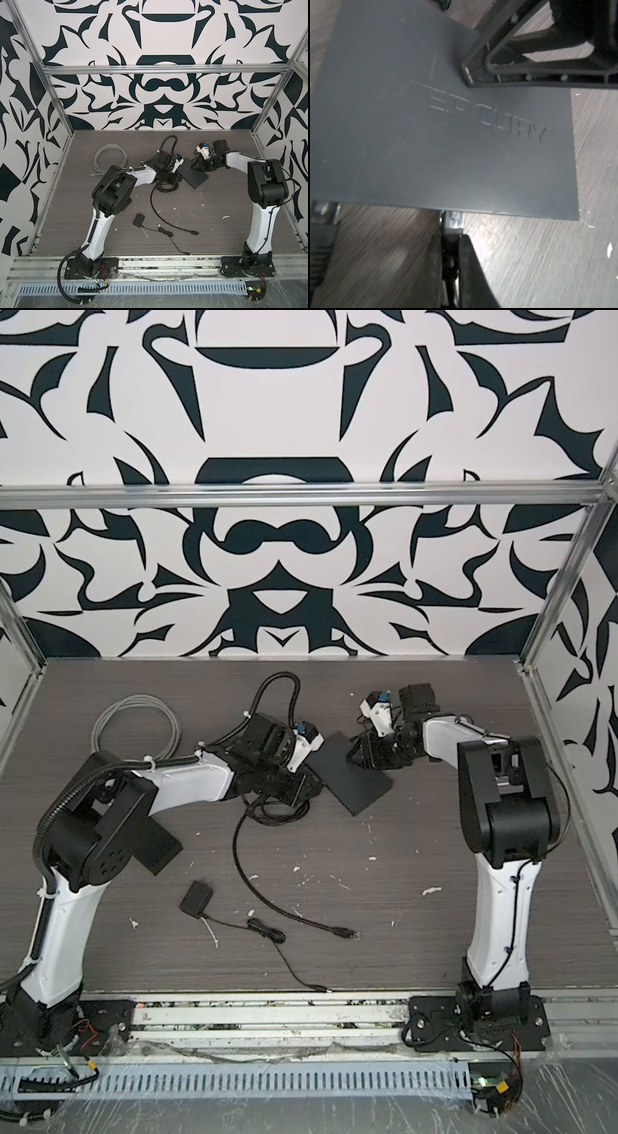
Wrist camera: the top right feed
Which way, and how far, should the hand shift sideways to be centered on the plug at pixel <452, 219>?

right: 3 millimeters

